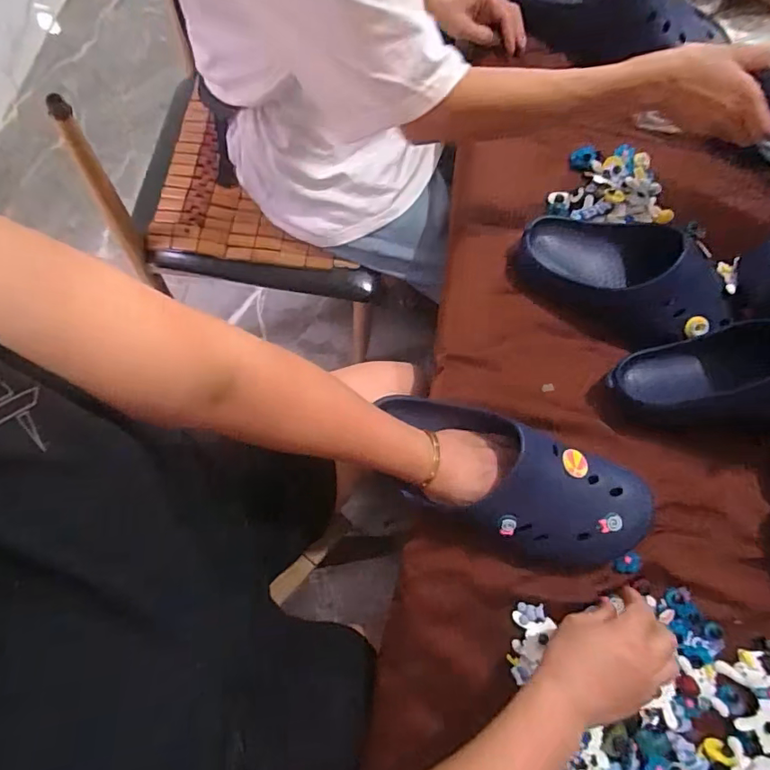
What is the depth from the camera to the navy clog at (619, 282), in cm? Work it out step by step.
Edges: (511, 277), (728, 295)
Real span parallel to the image plane ≈ 24.4 cm
Apparent span = √((728 - 511)² + (295 - 277)²) = 218 px
Focal length ≈ 510 px
Depth = focal length · real span / apparent span = 510 · 24.4 / 218 = 57.1 cm
